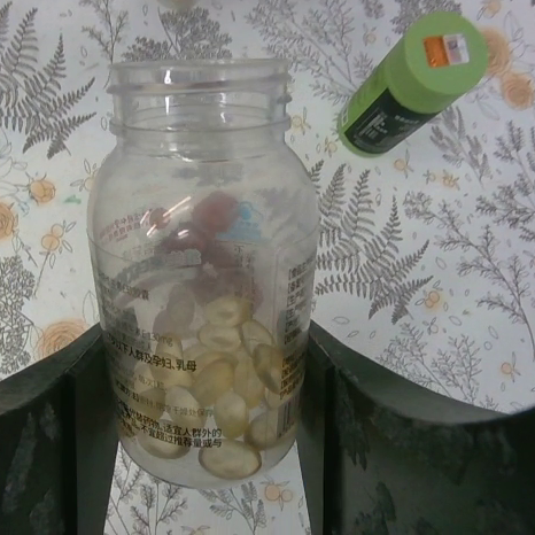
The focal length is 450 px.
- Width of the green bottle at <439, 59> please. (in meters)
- 0.047 meters
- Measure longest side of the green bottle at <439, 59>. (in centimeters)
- 10.9 centimeters
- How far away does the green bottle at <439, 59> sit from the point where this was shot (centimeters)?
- 24.9 centimeters
